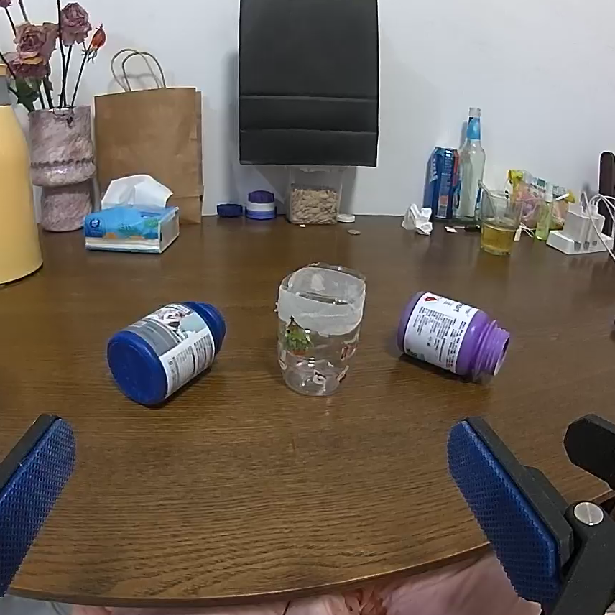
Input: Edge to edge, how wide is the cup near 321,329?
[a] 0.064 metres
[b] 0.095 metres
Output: a
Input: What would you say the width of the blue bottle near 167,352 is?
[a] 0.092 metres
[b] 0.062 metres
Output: b
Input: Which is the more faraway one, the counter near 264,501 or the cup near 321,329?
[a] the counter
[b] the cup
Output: b
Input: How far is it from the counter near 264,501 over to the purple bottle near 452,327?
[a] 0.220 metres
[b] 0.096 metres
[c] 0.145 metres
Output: a
